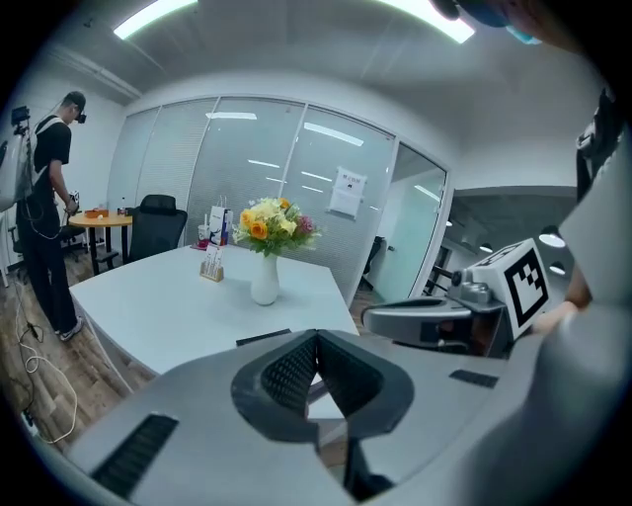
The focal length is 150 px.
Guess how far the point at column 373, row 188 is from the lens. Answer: 152 cm.
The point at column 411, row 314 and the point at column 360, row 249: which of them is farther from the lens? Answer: The point at column 360, row 249.
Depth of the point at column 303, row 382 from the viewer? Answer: 8 cm.
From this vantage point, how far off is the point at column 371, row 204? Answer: 156 cm.
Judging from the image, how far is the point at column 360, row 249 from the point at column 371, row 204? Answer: 53 cm.
